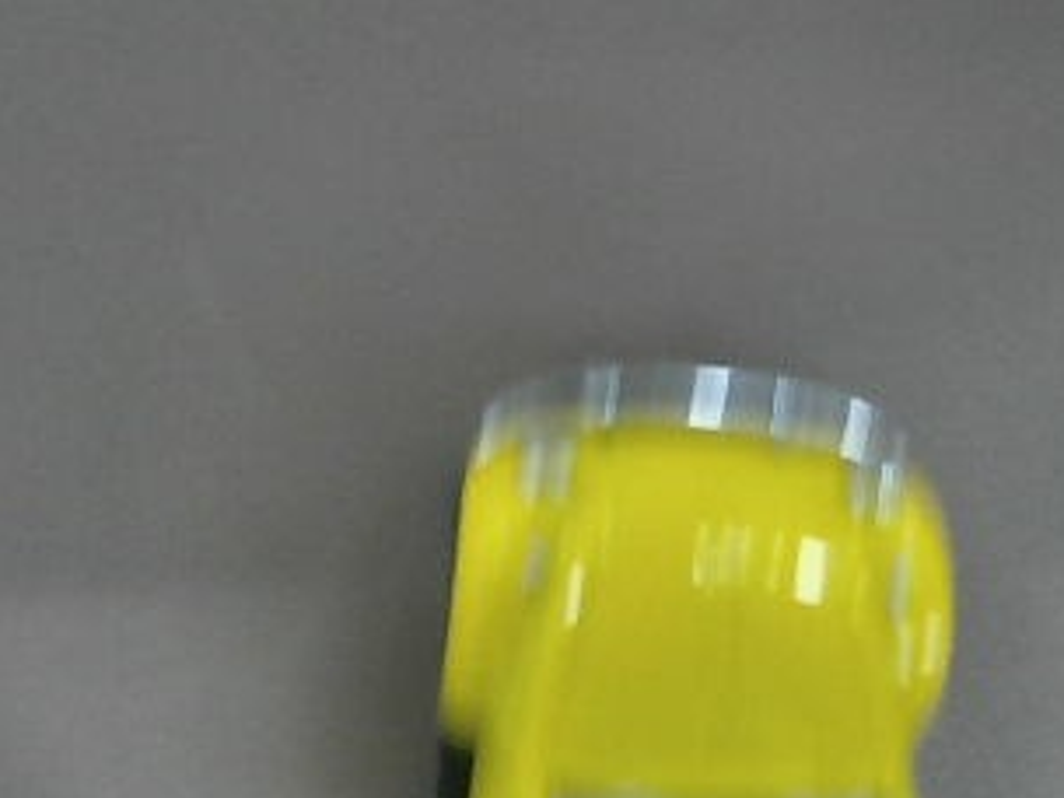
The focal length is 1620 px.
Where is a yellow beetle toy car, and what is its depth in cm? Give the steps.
Pixel: (698, 624)
Endpoints: (442, 760), (911, 783)
Size in the image = √((911 − 442)² + (783 − 760)²) = 470 px
Physical size ≈ 4.0 cm
Distance = focal length × physical size ÷ size in the image = 1620 × 4.0 ÷ 470 = 13.8 cm
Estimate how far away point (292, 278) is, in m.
0.17
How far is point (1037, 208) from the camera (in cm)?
17.9
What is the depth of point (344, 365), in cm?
17.3
